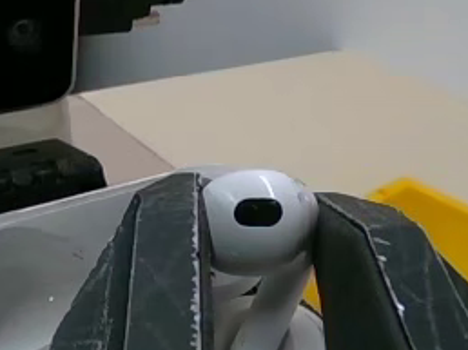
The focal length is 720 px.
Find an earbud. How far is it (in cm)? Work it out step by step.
Position in the image: (260, 222)
Opposite edges: (255, 170), (281, 343)
Size in pixels = √((281 − 255)² + (343 − 170)²) = 175 px
Real size ≈ 2.5 cm
Distance from the camera = focal length × real size / size in pixels = 720 × 2.5 / 175 = 10.3 cm
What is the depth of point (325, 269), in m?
0.091
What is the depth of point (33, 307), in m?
0.116
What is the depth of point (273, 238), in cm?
9.4
